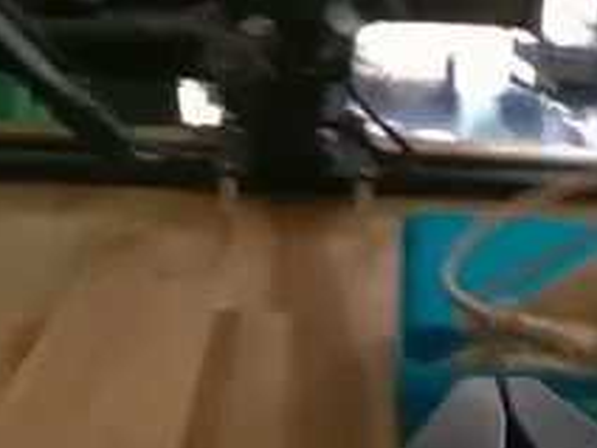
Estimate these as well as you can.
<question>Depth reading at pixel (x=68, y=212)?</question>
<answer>701 mm.</answer>
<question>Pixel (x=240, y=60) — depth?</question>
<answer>603 mm.</answer>
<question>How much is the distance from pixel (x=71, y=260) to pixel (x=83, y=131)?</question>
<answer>176 mm.</answer>
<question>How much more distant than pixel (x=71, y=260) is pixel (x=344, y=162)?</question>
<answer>135 mm.</answer>
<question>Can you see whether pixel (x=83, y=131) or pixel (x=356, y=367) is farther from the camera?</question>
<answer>Pixel (x=83, y=131).</answer>
